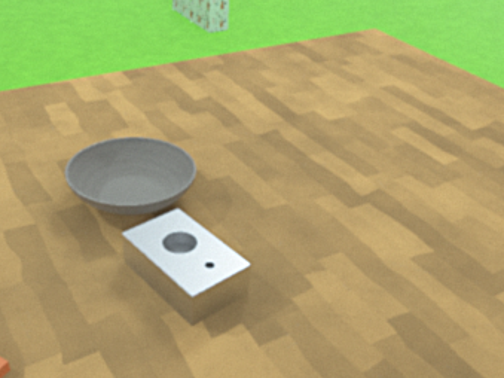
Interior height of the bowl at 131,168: 2 cm
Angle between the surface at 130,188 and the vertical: 90 deg
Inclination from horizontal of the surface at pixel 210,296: 89 deg
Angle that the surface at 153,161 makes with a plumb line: 49 deg
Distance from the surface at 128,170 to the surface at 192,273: 15 cm
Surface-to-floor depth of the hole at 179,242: 1 cm
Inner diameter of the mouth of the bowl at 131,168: 9 cm
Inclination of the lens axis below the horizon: 33 deg
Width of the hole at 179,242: 2 cm
